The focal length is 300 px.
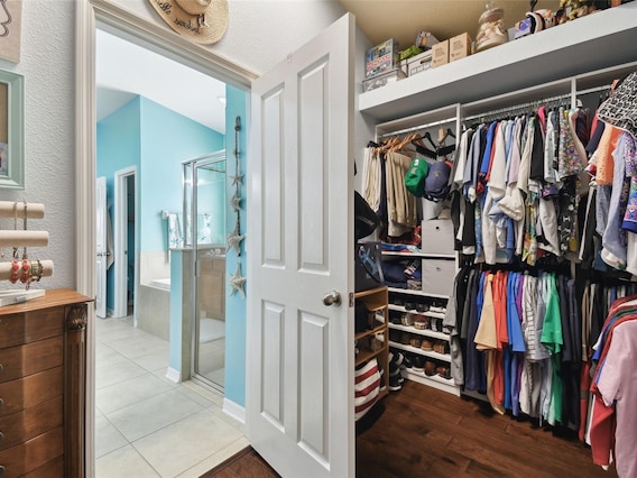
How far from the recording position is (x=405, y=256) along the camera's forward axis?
2476 mm

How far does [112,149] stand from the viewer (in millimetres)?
4369

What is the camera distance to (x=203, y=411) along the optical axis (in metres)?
2.03

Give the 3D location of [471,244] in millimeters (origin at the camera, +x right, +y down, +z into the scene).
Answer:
(1025, 34, 1958)

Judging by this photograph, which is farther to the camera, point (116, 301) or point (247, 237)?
point (116, 301)

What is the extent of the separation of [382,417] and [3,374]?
1.85m

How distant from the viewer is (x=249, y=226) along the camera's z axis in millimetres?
1709

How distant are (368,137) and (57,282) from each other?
230 cm

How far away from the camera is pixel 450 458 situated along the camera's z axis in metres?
1.54

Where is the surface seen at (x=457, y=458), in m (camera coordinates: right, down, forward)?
(0.73, 1.15, 1.53)

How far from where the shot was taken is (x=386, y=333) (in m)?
2.13

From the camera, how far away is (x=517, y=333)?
1737mm

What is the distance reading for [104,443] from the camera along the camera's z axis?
1.70m

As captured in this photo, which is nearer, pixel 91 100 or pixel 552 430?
pixel 91 100

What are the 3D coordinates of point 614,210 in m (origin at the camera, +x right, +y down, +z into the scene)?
(1.27, -0.12, 1.25)

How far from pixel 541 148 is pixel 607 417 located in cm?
135

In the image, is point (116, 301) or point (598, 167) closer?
point (598, 167)

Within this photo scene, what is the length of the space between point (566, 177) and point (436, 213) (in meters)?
0.85

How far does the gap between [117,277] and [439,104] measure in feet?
14.9

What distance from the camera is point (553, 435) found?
1.70 metres

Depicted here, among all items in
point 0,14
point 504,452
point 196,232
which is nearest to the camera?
point 0,14

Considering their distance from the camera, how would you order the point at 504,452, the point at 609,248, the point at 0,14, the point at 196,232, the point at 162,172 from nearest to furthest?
the point at 0,14
the point at 609,248
the point at 504,452
the point at 196,232
the point at 162,172
